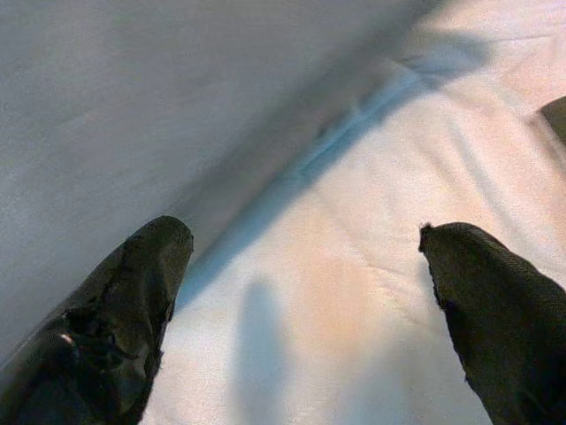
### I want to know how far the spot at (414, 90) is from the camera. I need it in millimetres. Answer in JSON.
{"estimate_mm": 192}

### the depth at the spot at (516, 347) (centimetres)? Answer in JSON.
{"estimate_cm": 7}

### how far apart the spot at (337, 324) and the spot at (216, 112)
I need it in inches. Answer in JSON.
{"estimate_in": 4}

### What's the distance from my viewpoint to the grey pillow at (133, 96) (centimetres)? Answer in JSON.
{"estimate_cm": 11}

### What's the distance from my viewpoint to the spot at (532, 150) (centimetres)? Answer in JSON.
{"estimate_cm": 15}

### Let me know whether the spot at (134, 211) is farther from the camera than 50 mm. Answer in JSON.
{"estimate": true}

